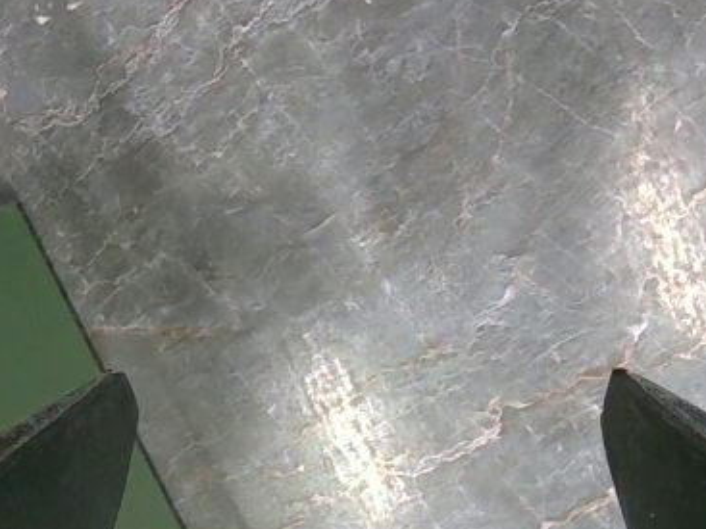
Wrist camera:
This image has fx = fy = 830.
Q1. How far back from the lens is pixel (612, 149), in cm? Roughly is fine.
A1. around 22cm

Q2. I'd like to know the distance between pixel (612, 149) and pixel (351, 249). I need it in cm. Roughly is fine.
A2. around 8cm

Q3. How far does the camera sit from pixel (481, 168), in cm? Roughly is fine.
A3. around 23cm

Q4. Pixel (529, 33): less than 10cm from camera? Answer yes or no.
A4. no

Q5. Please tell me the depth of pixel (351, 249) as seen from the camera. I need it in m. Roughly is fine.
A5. around 0.24m

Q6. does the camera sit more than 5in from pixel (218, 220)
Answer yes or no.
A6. yes

